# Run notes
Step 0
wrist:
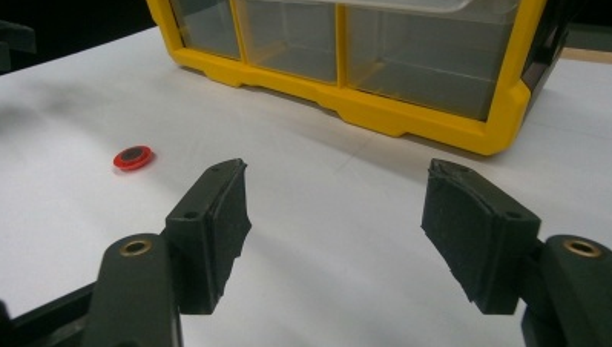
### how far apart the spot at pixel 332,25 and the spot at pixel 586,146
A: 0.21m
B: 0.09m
A

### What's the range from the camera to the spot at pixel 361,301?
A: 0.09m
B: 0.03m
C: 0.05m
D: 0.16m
D

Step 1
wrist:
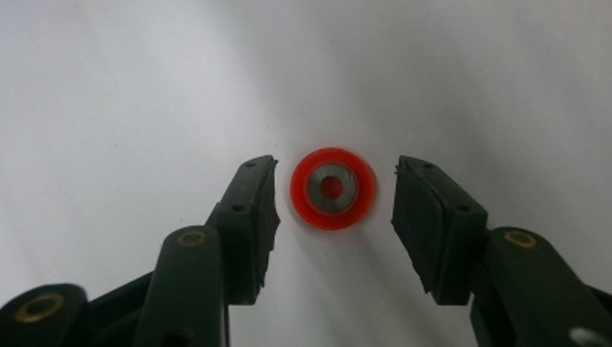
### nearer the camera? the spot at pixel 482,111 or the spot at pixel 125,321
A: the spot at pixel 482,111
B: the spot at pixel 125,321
B

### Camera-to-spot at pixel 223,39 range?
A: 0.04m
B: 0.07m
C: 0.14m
C

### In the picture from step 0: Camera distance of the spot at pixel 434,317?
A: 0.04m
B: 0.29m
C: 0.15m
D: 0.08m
C

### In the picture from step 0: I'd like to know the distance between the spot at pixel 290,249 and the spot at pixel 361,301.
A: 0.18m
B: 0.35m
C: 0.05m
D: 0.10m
C

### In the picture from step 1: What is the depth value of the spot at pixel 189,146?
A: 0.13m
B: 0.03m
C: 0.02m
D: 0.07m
A

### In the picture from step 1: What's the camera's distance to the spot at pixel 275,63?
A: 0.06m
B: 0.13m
B

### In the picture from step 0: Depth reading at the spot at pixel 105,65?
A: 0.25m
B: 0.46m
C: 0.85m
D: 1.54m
B

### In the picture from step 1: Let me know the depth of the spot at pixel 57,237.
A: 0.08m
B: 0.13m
B

